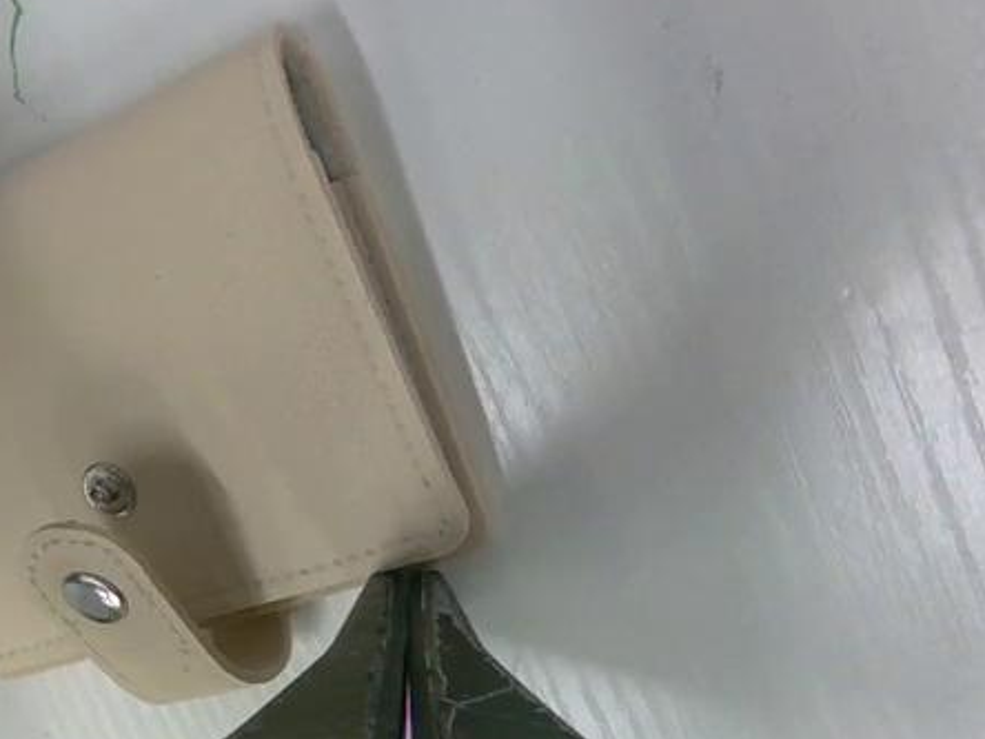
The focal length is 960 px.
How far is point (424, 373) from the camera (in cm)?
13.7
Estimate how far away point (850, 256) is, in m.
0.119
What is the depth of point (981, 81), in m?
0.109
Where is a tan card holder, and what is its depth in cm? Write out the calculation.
Location: (112, 376)
Endpoints: (19, 169), (285, 661)
Span in the image = sqrt((285 - 19)^2 + (661 - 169)^2) = 559 px
Real span ≈ 8.6 cm
Distance from the camera = focal length * real span / span in the image = 960 * 8.6 / 559 = 14.8 cm
